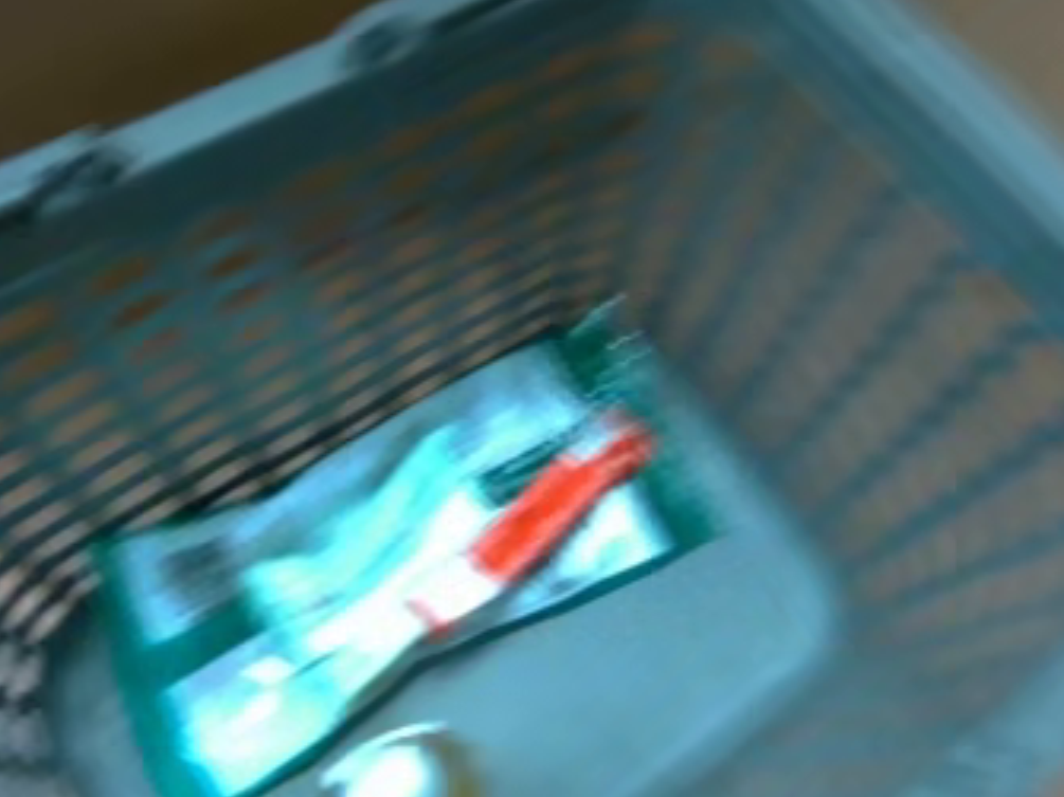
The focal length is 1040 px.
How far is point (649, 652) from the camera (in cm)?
50.0
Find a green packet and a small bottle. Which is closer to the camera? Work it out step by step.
Green packet: at (265, 627), depth ≈ 46.4 cm
Small bottle: at (404, 779), depth ≈ 39.7 cm
Comparison: 39.7 < 46.4
Answer: small bottle
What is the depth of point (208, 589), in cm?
46.1
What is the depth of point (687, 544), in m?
0.520
